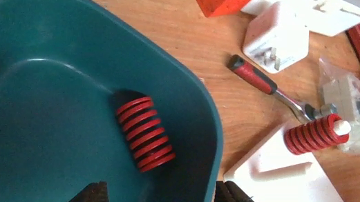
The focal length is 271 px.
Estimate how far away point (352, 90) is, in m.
0.355
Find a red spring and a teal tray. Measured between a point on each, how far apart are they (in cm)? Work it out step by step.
Red spring: at (145, 133), depth ≈ 20.4 cm
Teal tray: at (206, 110), depth ≈ 19.2 cm
Difference across the image ≈ 4.7 cm
Depth difference = 20.4 − 19.2 = 1.2 cm
Straight-line distance = √(difference across the image² + depth difference²) = √(4.7² + 1.2²) = 4.9 cm
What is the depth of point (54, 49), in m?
0.200
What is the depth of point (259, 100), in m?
0.321
